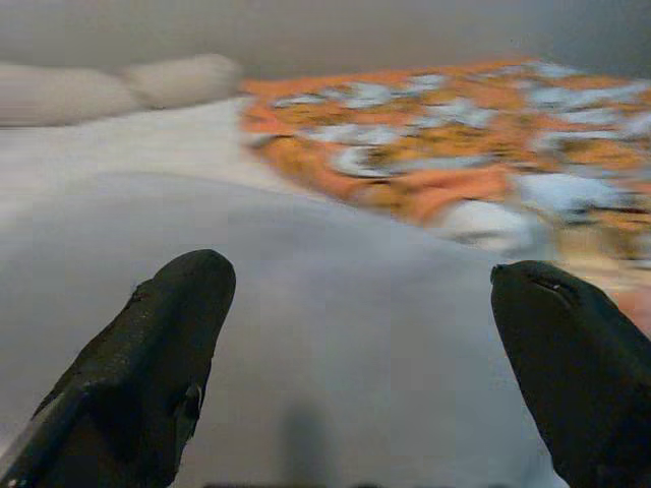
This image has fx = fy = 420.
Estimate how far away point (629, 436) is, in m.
0.060
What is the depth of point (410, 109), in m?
0.852
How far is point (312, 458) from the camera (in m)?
0.146
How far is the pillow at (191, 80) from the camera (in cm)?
97.2
